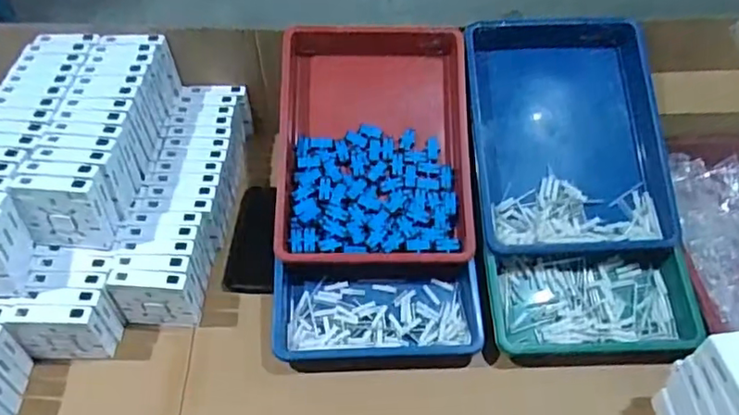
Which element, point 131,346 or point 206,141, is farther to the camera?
point 206,141

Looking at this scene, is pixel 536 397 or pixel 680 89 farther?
pixel 680 89

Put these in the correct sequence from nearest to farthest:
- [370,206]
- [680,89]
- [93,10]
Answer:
1. [370,206]
2. [680,89]
3. [93,10]

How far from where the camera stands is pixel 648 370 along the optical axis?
642 mm

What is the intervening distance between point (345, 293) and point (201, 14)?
1.837 m

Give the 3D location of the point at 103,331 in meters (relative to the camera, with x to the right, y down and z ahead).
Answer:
(-0.293, 0.136, 0.634)

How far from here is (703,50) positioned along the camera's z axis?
0.858 meters

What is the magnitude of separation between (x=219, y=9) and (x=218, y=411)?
1.968 m

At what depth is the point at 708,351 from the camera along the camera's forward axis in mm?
533

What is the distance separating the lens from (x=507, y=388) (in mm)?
643

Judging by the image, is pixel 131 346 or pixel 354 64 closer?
pixel 131 346

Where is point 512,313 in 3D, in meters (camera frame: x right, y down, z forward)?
(0.169, 0.126, 0.682)

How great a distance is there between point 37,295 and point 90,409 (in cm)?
13.9

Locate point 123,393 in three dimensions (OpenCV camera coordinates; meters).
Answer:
(-0.274, 0.207, 0.642)

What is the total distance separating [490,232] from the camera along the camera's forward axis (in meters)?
0.691

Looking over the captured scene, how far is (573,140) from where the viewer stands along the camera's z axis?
2.500 feet

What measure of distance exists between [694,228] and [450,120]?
348 mm

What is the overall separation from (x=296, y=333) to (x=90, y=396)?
9.32 inches

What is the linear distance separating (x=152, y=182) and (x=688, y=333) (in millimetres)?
671

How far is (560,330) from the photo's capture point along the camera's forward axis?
67.1cm

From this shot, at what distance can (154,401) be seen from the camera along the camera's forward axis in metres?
0.634

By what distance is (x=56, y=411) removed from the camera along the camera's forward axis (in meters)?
0.630

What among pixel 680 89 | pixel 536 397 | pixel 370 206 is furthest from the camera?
pixel 680 89
